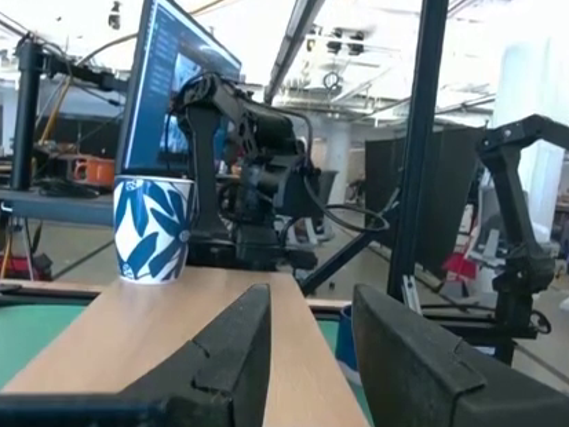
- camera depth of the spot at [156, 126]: 108.9cm
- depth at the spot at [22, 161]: 117.4cm
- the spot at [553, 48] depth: 321.7cm
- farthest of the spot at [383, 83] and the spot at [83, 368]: The spot at [383, 83]
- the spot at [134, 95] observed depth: 99.2cm
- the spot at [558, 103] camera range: 329.7cm
